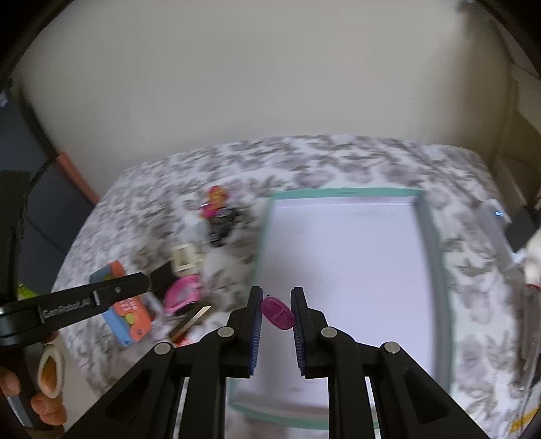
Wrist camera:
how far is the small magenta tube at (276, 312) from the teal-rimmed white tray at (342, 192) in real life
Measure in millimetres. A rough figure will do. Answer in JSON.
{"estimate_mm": 231}

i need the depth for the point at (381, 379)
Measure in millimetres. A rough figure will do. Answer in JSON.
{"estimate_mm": 53}

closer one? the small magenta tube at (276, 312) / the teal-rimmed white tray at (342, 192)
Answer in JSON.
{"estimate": "small magenta tube"}

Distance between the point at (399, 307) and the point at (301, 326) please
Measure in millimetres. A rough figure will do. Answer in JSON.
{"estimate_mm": 179}

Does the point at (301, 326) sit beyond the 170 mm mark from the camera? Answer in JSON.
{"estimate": false}

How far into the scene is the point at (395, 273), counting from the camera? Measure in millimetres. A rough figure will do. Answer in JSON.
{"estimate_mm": 220}

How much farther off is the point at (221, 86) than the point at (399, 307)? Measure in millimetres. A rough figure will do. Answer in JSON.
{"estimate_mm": 205}

